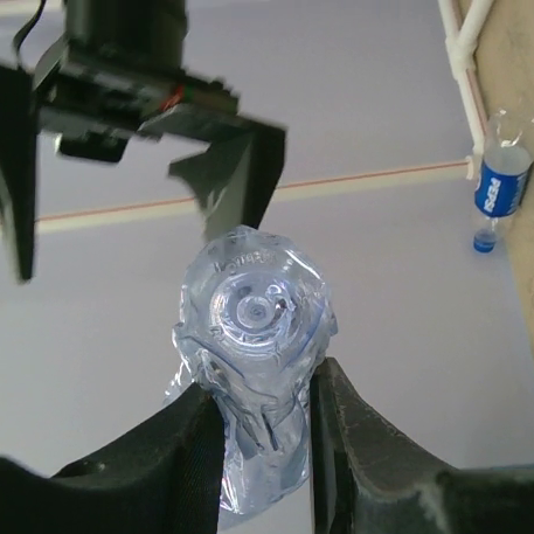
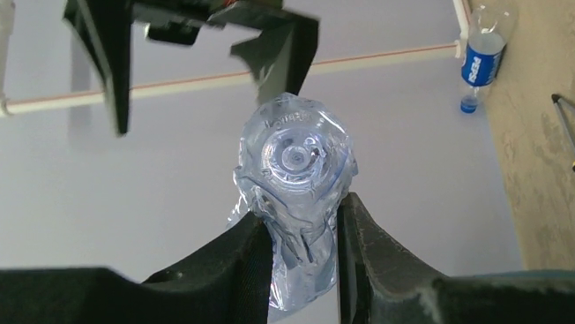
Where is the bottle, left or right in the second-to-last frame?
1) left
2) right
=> 2
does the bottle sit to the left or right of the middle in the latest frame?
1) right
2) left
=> 1
